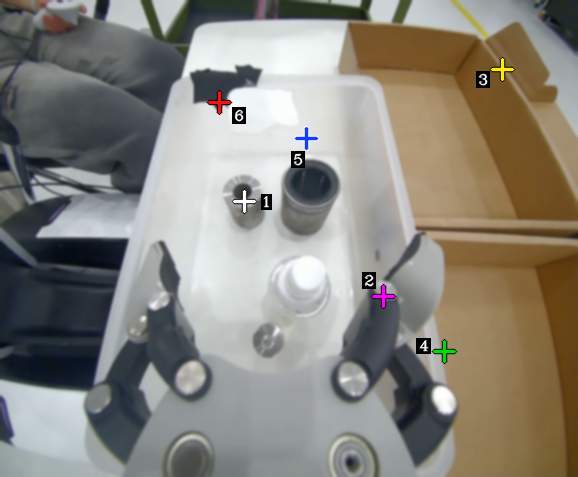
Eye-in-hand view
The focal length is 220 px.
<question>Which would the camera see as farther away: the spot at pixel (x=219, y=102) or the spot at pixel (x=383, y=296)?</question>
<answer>spot at pixel (x=219, y=102)</answer>
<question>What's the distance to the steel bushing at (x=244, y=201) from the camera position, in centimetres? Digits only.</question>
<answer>20.8</answer>
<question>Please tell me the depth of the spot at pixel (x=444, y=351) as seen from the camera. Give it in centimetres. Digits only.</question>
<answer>20.4</answer>
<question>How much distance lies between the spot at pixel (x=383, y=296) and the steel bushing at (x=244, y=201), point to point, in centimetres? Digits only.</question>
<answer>15.7</answer>
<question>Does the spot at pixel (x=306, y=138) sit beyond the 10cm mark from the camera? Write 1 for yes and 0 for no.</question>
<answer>1</answer>
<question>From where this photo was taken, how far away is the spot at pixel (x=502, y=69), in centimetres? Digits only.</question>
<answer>26.8</answer>
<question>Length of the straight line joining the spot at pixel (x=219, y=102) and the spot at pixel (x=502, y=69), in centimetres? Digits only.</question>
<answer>38.9</answer>
